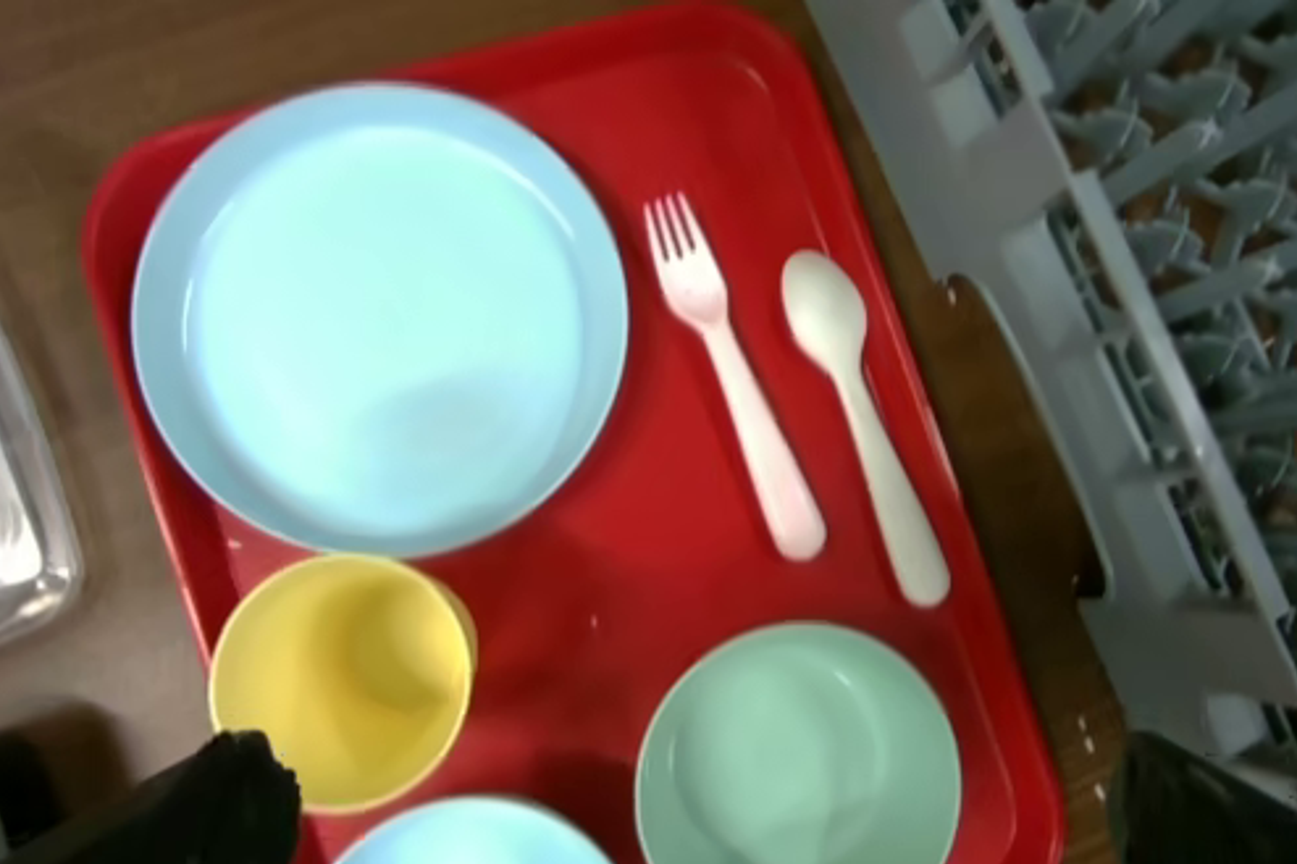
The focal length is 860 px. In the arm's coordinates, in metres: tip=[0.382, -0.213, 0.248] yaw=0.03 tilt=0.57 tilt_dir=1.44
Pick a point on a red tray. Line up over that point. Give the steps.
Red tray: at (571, 631)
Spot straight below the gripper: (634, 621)
Error right in the picture ~ -0.026 m
Error up in the picture ~ -0.004 m
Picture right, in the arm's axes = (cos(yaw), sin(yaw)) = (cos(0.03), sin(0.03)) = (1.000, 0.030)
Picture up, in the arm's axes = (-sin(yaw), cos(yaw)) = (-0.030, 1.000)
Move = error right * picture right + error up * picture up = -0.026 * (1.000, 0.030) + (-0.004) * (-0.030, 1.000) = (-0.026, -0.005) m
Goal = tip + move = (0.382, -0.213) + (-0.026, -0.005) = (0.356, -0.218) m
Distance to move = sqrt((-0.026)**2 + (-0.005)**2) = 0.026 m
Already lined up (within 0.02 m)? 0.026 >= 0.02, so no
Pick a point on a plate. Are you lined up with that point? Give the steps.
Plate: at (382, 316)
Spot straight below the gripper: (634, 621)
Error right in the picture ~ -0.104 m
Error up in the picture ~ 0.121 m
Picture right, in the arm's axes = (cos(yaw), sin(yaw)) = (cos(0.03), sin(0.03)) = (1.000, 0.030)
Picture up, in the arm's axes = (-sin(yaw), cos(yaw)) = (-0.030, 1.000)
Move = error right * picture right + error up * picture up = -0.104 * (1.000, 0.030) + 0.121 * (-0.030, 1.000) = (-0.108, 0.118) m
Goal = tip + move = (0.382, -0.213) + (-0.108, 0.118) = (0.274, -0.095) m
Distance to move = sqrt((-0.108)**2 + 0.118**2) = 0.160 m
Lined up (within 0.02 m)? 0.160 >= 0.02, so no
